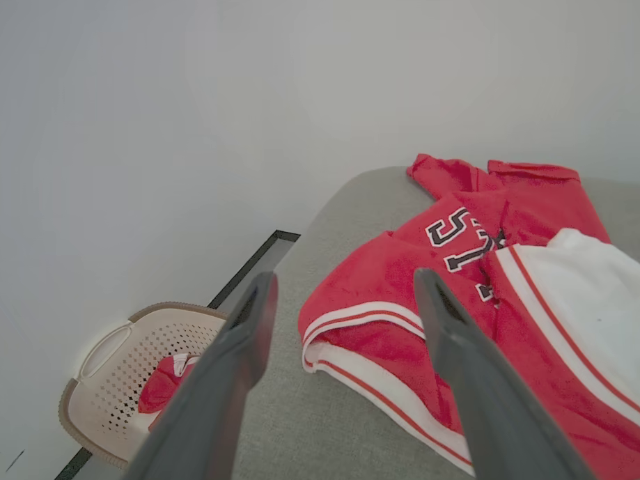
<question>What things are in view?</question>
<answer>In view are a red and white garment on a grey surface, a perforated basket with cloth in it, pale walls and two gripper fingers.</answer>
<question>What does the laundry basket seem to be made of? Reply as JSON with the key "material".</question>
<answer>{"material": "plastic"}</answer>
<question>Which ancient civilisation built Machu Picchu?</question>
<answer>The Inca</answer>
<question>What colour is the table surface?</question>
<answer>The table surface is grey.</answer>
<question>camera to the red cloth at 159,394 distance pls
(Unit: centimeters)</question>
<answer>Roughly 70.0 centimeters</answer>
